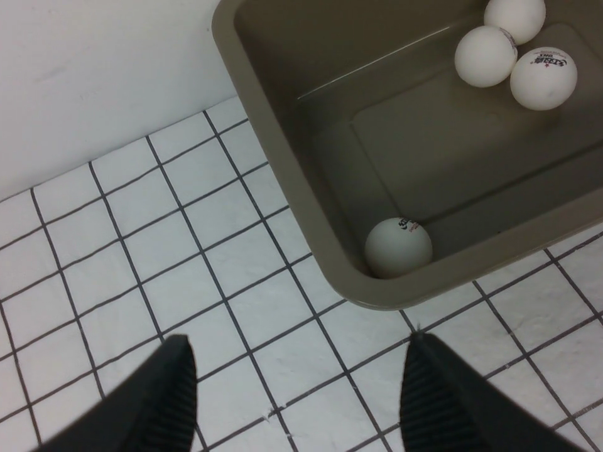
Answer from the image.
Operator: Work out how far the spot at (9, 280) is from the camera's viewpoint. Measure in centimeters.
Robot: The depth is 40.1cm.
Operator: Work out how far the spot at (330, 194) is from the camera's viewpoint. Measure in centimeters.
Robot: The depth is 38.7cm.
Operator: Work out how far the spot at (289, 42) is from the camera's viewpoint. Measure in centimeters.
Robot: The depth is 38.3cm.
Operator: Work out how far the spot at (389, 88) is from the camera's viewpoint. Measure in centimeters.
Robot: The depth is 41.9cm.
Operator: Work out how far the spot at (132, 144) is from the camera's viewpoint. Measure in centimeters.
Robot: The depth is 43.3cm.
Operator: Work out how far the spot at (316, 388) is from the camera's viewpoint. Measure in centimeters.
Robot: The depth is 34.1cm.
